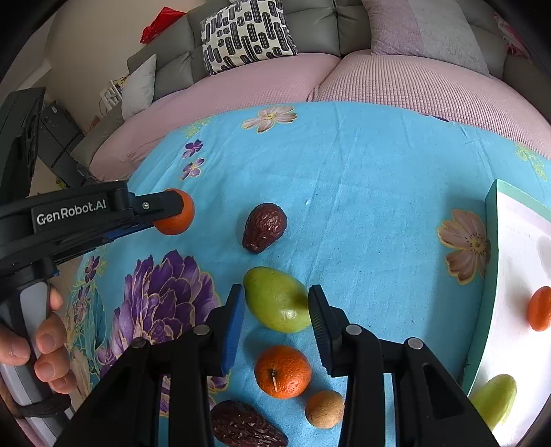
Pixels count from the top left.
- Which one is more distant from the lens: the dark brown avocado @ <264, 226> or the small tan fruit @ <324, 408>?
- The dark brown avocado
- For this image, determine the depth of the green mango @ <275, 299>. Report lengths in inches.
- ~4.4 inches
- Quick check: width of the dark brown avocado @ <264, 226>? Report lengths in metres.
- ~0.031 metres
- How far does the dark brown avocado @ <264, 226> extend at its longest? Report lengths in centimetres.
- ~4.6 centimetres
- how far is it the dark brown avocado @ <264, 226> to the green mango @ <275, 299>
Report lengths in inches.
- ~2.8 inches
